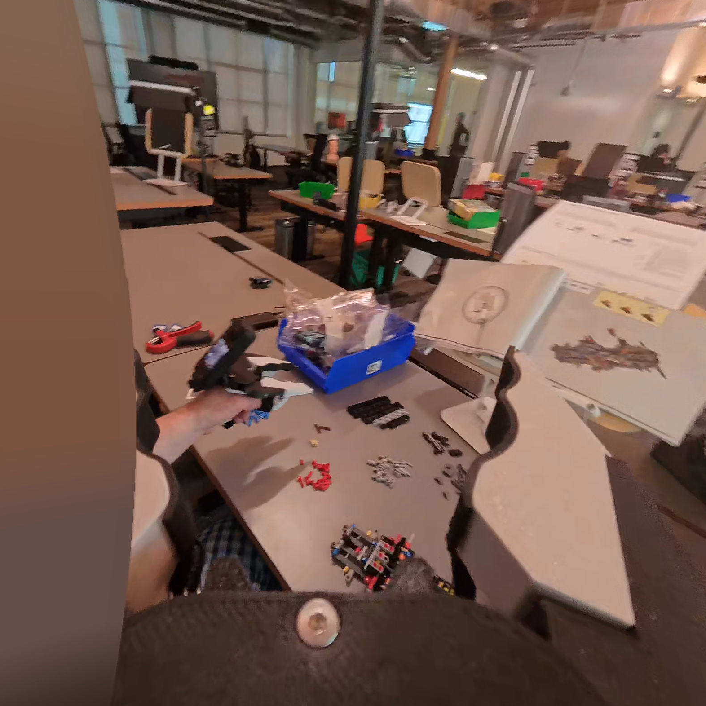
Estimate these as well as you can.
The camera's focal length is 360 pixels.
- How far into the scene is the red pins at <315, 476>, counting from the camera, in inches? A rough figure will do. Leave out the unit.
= 24
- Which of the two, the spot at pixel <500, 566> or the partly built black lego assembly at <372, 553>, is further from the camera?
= partly built black lego assembly at <372, 553>
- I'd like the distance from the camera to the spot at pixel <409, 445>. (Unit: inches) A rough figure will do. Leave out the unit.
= 28
